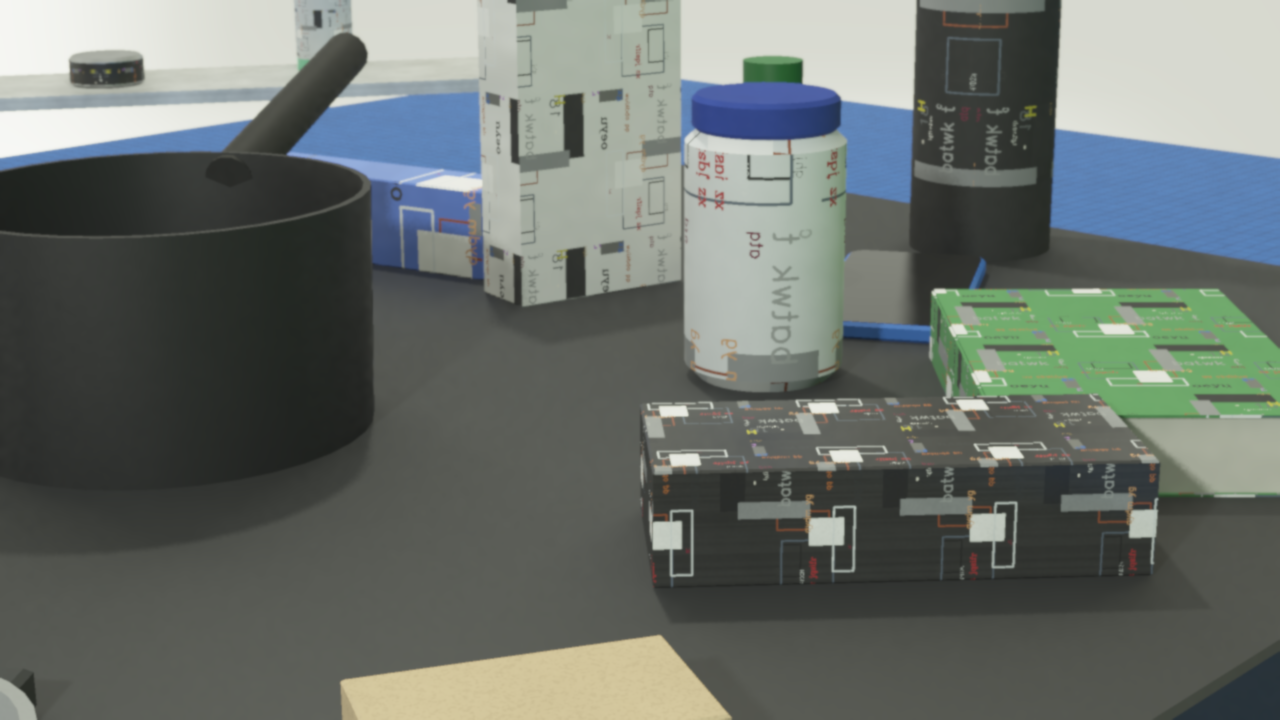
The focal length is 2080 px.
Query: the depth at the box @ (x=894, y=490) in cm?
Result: ~66.4 centimetres.
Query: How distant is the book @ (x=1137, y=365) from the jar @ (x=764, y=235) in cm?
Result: ~15.8 centimetres.
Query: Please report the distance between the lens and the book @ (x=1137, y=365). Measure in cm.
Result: ~80.2 centimetres.
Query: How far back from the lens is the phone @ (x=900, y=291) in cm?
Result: ~100.7 centimetres.
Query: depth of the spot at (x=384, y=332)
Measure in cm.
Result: ~97.1 centimetres.
